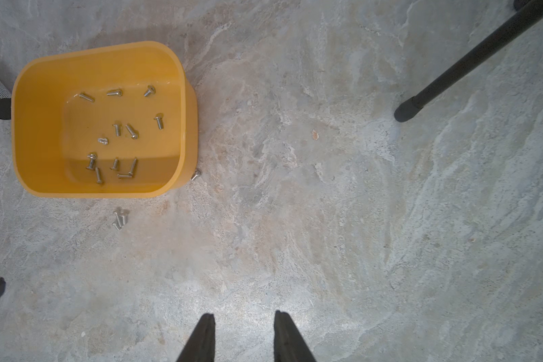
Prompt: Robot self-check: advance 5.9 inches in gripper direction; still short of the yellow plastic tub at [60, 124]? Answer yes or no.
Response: yes

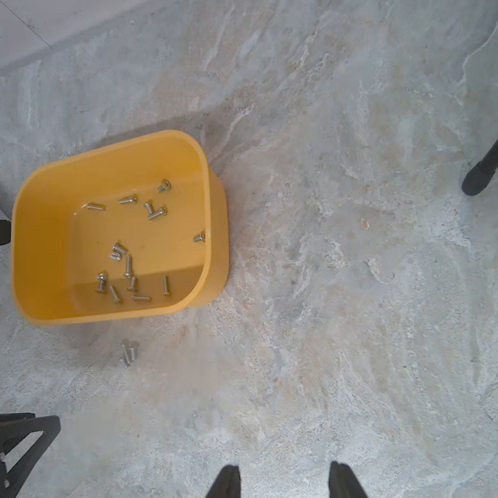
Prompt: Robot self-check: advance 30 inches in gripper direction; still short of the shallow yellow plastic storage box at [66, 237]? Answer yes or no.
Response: no

